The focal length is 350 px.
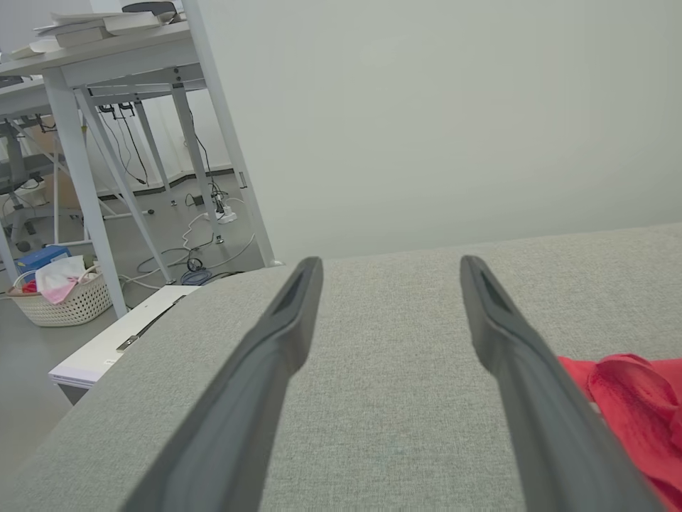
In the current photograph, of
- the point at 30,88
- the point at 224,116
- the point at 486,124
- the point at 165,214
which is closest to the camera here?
the point at 486,124

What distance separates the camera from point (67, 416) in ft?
1.222

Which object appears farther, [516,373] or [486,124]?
[486,124]

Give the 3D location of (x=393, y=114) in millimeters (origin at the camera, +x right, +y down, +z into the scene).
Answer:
(99, -264, 629)

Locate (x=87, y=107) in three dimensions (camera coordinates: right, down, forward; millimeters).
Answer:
(-838, -494, 1184)

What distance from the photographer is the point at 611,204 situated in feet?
2.082

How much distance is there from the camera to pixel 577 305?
307 mm

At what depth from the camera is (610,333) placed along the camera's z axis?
27.0 centimetres

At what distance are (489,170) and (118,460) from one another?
0.674 metres

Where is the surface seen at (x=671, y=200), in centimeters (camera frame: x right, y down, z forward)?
(66.0, -11.1, 60.9)

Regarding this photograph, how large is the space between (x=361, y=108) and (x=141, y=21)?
0.486 meters

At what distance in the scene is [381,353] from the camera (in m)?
0.315

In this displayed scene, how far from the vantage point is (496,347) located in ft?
0.252

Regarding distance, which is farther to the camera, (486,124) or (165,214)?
(165,214)

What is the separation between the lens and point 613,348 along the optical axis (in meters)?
0.258

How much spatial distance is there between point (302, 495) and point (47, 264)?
165.7 cm

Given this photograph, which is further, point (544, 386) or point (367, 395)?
point (367, 395)

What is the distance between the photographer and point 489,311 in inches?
3.15

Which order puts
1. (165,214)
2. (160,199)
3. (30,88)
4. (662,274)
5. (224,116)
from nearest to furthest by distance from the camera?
(662,274) → (224,116) → (30,88) → (165,214) → (160,199)

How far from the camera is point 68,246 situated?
213.0 centimetres

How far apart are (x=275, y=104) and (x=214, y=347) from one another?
0.472 metres

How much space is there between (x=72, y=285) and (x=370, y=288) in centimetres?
123.9

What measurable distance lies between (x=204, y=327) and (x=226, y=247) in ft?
4.328
